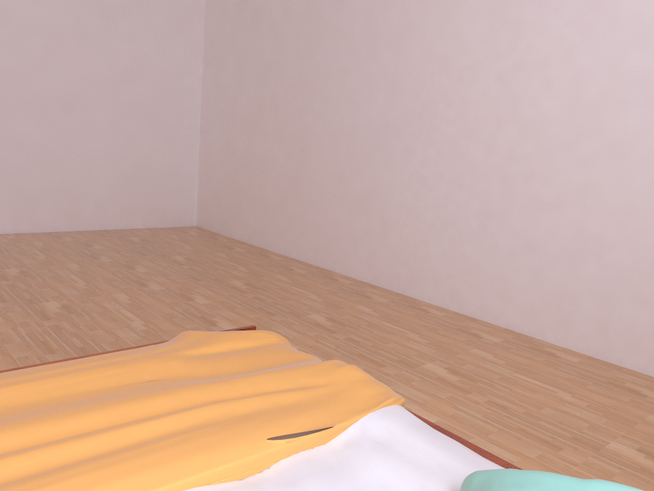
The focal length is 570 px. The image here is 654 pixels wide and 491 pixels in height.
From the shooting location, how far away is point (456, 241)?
3.42 metres

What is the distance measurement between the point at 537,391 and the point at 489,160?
4.56 feet

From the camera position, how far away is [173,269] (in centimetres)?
392

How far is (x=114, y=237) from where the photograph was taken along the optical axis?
4.87 m

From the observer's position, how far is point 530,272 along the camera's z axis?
3075mm

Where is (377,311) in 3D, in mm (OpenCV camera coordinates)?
(295, 385, 3334)

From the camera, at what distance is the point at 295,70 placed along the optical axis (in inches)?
176

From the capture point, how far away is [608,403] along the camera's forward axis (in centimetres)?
231

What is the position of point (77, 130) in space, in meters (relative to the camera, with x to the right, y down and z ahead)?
(-2.14, -0.99, 4.87)

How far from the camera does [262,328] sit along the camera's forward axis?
9.37ft

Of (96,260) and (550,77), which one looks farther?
(96,260)

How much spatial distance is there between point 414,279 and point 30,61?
3.50m

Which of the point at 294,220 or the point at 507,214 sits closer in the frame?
the point at 507,214

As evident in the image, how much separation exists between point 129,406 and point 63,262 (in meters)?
2.97

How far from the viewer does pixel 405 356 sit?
8.66 ft

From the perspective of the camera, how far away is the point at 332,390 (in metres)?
1.43

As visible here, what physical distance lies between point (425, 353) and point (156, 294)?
1.60 meters

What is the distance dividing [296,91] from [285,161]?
1.84 ft

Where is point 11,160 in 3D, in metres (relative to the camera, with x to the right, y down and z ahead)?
(-2.55, -0.69, 4.58)

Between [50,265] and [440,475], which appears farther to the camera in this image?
[50,265]

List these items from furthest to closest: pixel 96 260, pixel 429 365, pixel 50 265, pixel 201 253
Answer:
pixel 201 253 > pixel 96 260 > pixel 50 265 > pixel 429 365

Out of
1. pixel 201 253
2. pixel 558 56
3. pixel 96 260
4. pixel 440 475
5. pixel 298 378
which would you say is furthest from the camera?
pixel 201 253

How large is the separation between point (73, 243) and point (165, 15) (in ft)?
7.45
